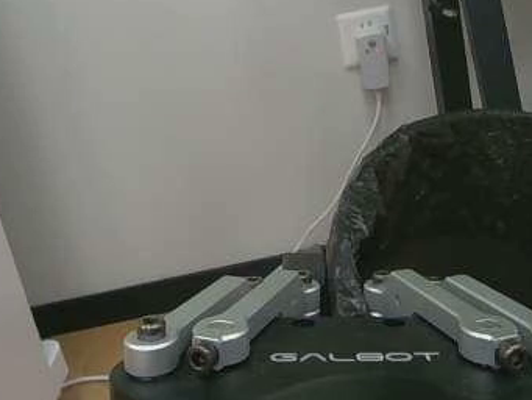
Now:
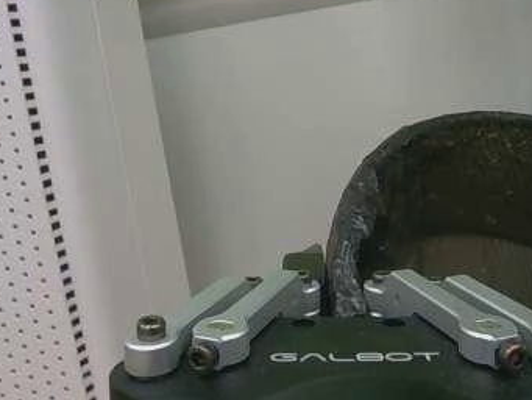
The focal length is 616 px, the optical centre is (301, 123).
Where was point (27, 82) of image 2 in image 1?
out of view
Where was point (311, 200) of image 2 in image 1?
[152, 103]
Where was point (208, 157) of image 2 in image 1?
[24, 61]
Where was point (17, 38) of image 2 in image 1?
out of view
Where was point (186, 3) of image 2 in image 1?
out of view
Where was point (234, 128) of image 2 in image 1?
[53, 25]
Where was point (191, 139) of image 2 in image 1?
[0, 41]
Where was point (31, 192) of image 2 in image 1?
out of view
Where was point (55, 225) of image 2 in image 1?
out of view
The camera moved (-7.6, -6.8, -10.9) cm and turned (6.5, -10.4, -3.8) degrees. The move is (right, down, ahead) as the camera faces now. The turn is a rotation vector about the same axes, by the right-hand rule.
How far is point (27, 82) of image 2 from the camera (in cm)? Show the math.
Same point in image 1: out of view, so can't triangulate
Depth by eye ≈ 57.7 cm
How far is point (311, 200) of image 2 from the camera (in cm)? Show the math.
Same point in image 1: (152, 103)
Lens distortion: small
Without the rotation = (152, 103) rotated by (-6.5, 10.4, 3.8) degrees = (266, 167)
Shift in x = 266 - 311 = -45 px
Pixels from centre = 266 - 301 = -35 px
Depth = (focal length * move right - pixels from centre * move ahead) / shift = (616 * (-7.6) - (-35) * (-10.9)) / (-45) = (-4681.6 - 381.5) / (-45) = -5063.1 / (-45) = 112.5 cm
